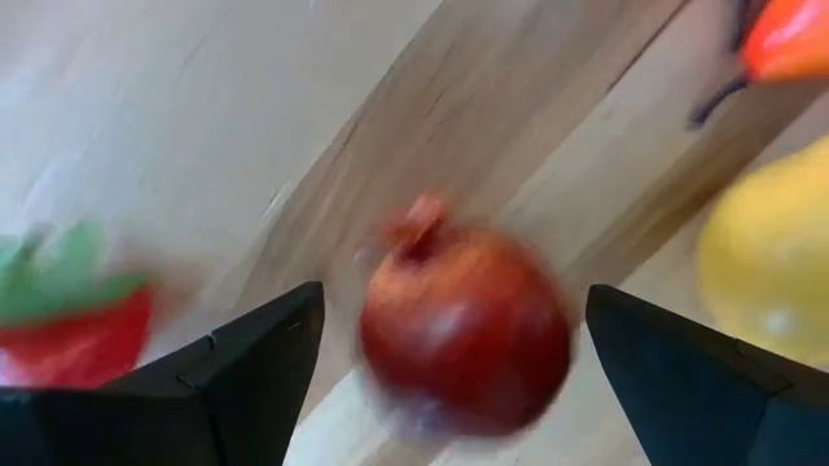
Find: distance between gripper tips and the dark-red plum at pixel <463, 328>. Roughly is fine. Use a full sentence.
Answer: The gap between the jaw tips and the dark-red plum at pixel <463, 328> is about 32 mm.
